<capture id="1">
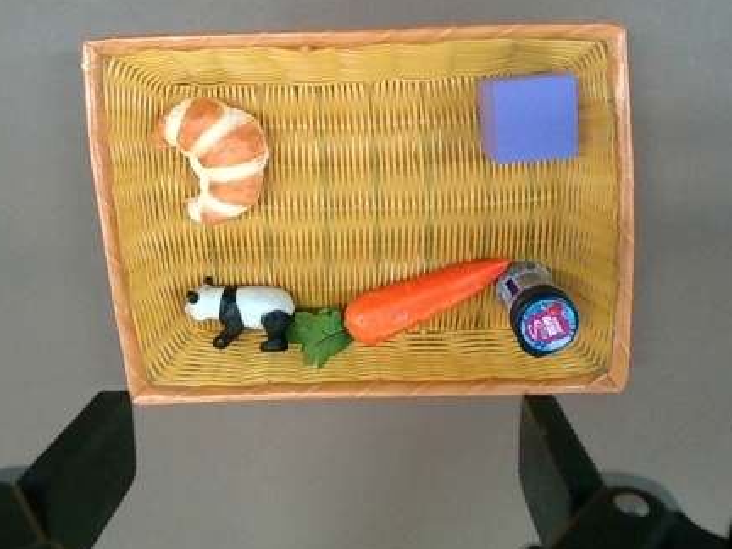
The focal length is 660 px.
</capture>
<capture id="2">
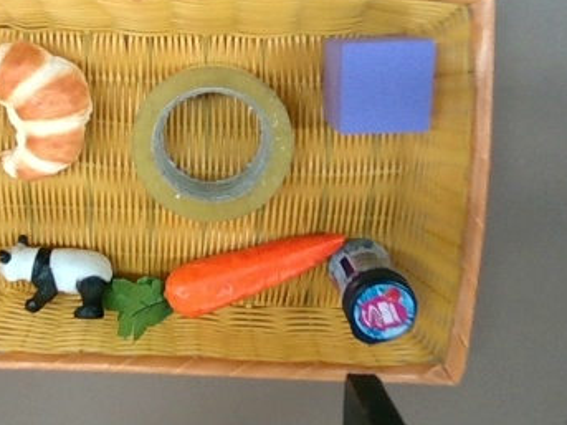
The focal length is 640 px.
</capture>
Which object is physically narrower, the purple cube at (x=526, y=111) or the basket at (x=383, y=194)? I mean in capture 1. purple cube
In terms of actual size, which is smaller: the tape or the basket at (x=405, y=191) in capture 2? tape
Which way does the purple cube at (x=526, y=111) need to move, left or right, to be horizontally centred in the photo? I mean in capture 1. left
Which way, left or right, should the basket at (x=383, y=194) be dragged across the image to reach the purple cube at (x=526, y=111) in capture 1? right
